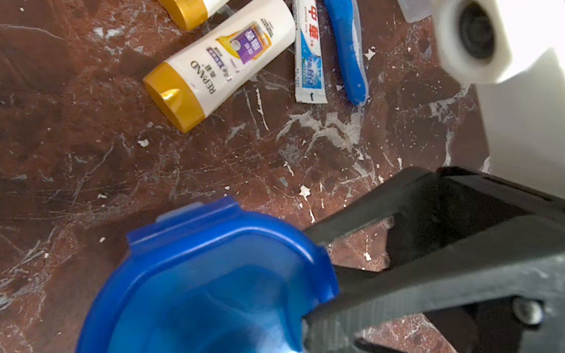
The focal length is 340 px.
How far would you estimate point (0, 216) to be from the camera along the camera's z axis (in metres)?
0.196

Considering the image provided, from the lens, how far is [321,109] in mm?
303

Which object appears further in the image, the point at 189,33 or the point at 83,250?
the point at 189,33

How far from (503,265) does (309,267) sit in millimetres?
59

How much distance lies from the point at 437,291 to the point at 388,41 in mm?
298

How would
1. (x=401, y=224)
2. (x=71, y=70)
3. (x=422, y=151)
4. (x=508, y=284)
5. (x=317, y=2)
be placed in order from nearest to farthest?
(x=508, y=284) < (x=401, y=224) < (x=71, y=70) < (x=317, y=2) < (x=422, y=151)

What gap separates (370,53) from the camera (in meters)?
0.333

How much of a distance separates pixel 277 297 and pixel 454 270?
5.8 centimetres

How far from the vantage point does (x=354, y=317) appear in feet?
0.331

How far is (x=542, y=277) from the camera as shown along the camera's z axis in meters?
0.093

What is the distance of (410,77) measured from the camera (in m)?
0.353

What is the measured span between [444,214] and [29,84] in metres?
0.244

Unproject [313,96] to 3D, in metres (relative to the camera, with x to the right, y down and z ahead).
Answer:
(0.025, -0.062, 0.293)

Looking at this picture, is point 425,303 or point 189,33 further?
point 189,33

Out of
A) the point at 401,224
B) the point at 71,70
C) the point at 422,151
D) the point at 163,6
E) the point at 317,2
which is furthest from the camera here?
the point at 422,151

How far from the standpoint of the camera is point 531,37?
0.336 ft

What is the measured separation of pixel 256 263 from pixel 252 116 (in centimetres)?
17.0

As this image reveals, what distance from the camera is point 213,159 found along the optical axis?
256 mm

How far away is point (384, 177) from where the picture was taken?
324 mm

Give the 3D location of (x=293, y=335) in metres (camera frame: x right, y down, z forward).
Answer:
(0.004, 0.053, 0.121)

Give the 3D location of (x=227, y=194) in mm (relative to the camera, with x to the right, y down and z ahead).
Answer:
(-41, 13, 257)

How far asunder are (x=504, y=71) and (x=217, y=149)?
19.0cm

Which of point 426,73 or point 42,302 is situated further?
point 426,73
